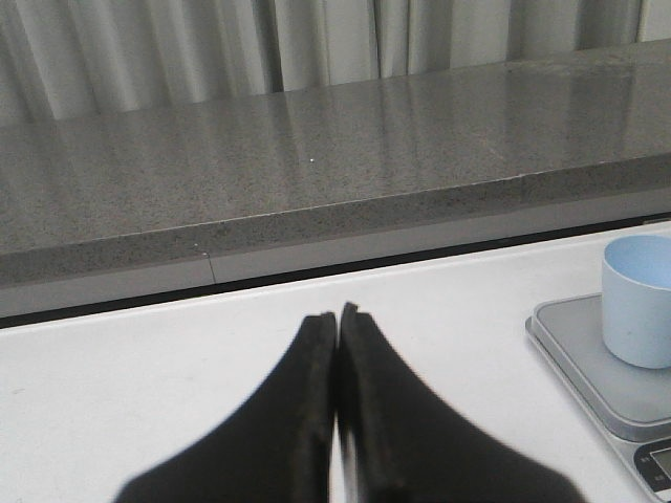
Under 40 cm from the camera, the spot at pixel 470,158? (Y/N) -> N
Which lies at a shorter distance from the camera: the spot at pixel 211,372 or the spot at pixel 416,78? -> The spot at pixel 211,372
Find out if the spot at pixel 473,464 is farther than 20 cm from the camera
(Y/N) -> N
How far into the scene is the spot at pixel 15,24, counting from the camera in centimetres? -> About 102.9 cm
